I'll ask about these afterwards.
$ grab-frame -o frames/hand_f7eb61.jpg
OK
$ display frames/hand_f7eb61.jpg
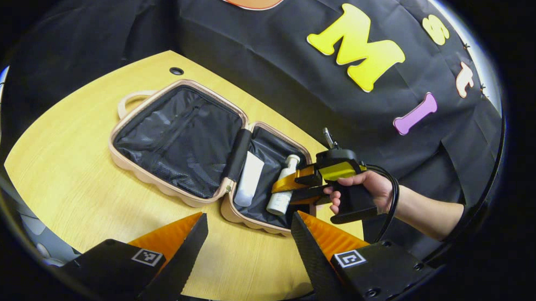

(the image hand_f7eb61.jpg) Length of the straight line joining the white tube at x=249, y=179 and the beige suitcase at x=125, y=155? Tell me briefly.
The distance is about 257 mm.
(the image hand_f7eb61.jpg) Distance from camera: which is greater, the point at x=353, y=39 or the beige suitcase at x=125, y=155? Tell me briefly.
The point at x=353, y=39 is the farther one.
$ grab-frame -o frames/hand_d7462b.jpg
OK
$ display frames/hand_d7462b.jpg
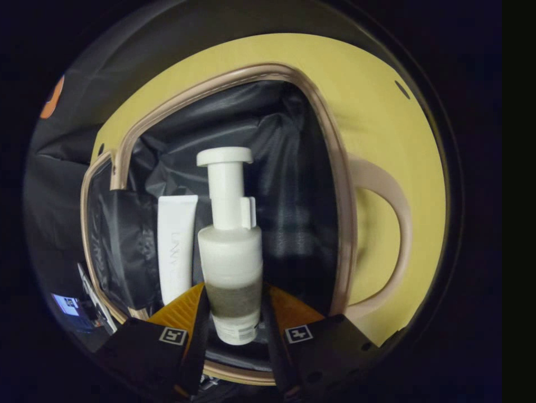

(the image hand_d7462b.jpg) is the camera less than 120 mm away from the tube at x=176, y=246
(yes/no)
No
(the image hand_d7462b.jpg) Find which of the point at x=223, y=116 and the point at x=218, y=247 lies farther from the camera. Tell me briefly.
The point at x=223, y=116.
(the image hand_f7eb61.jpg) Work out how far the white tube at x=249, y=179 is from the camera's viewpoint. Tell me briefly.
I'd estimate 374 mm.
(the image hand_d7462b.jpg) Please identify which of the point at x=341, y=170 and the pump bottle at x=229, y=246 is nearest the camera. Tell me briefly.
Should be the pump bottle at x=229, y=246.
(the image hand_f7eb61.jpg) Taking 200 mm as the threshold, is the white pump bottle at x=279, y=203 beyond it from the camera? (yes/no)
Yes
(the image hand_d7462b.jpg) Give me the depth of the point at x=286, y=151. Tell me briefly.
168 mm or so.
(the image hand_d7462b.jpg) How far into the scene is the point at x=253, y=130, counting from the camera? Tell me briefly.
I'd say 181 mm.
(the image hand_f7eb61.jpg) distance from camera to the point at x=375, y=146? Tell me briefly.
About 756 mm.
